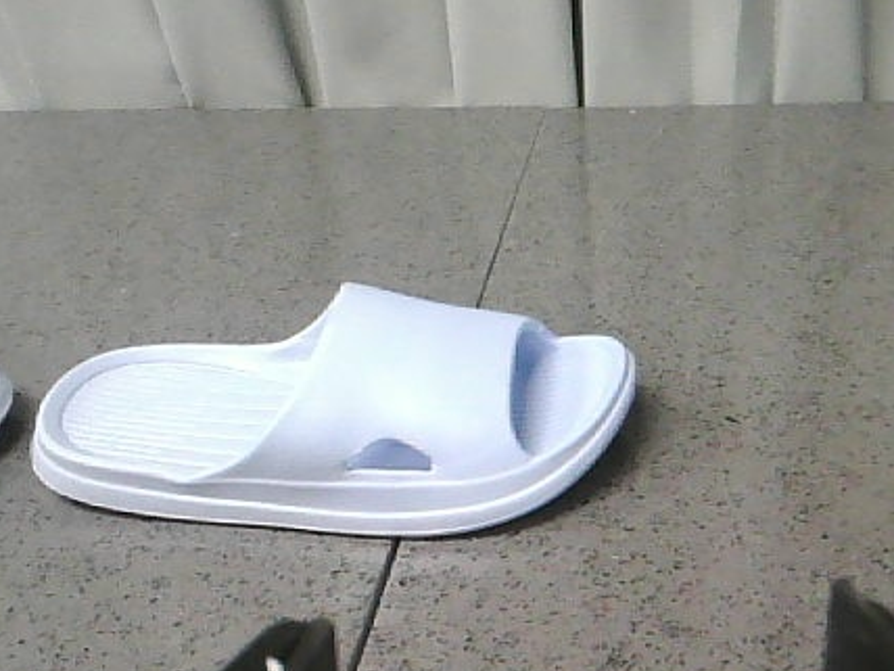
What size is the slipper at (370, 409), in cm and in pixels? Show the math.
Physical span ≈ 22.7 cm
Endpoints: (57, 383), (614, 431)
Apparent span = √((614 − 57)² + (431 − 383)²) = 559 px
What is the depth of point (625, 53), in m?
0.692
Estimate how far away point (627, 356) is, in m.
0.412
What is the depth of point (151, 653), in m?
0.344
